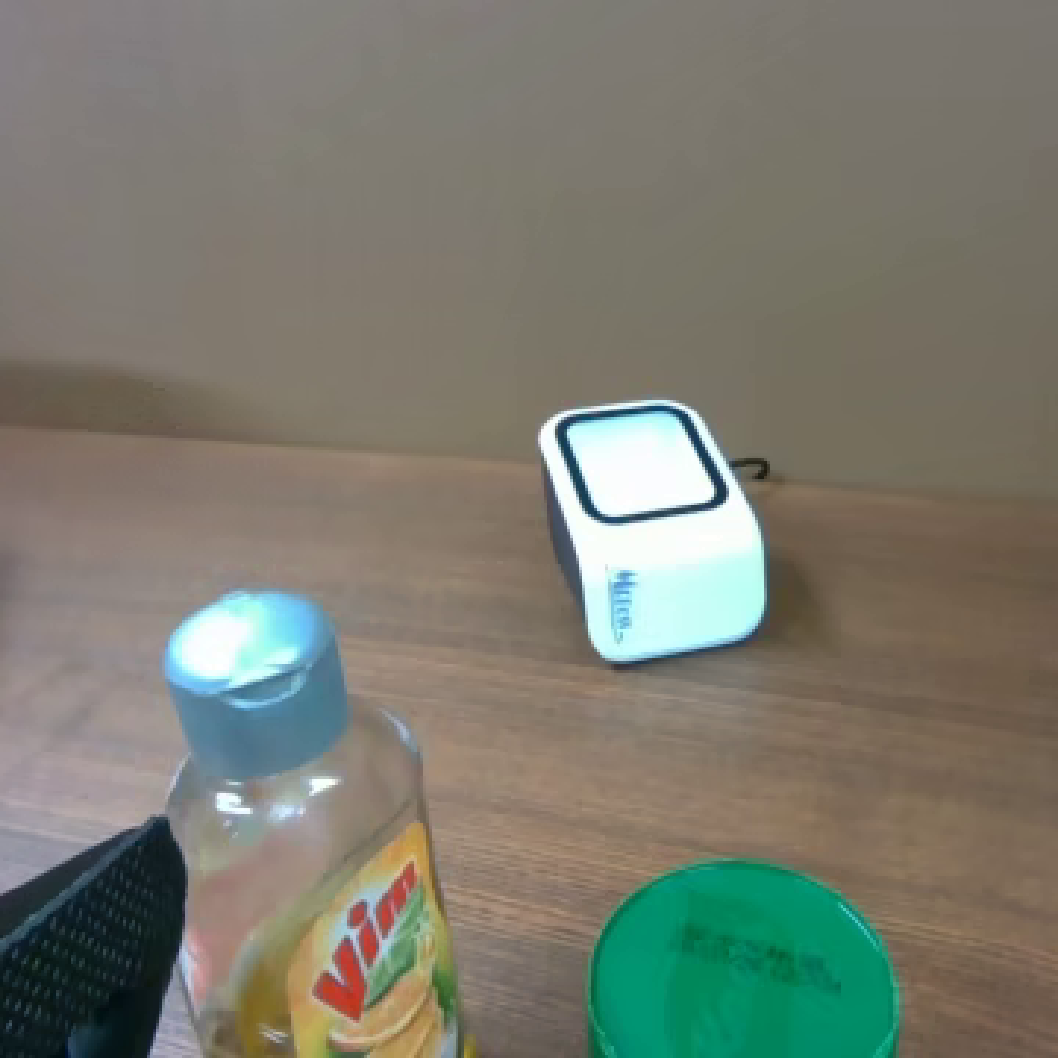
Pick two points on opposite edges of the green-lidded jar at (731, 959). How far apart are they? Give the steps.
Physical size: about 6.4 cm
Endpoints: (592, 959), (889, 959)
Size in pixels = 889 - 592 = 297 px
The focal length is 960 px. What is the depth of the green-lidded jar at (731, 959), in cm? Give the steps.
Depth = focal length * physical size / size in pixels = 960 * 6.4 / 297 = 20.7 cm
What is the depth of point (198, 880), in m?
0.188
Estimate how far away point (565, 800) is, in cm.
37.1
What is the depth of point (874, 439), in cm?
61.3
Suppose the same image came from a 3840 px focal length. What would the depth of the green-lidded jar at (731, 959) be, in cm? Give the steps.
Depth = focal length * physical size / size in pixels = 3840 * 6.4 / 297 = 82.7 cm
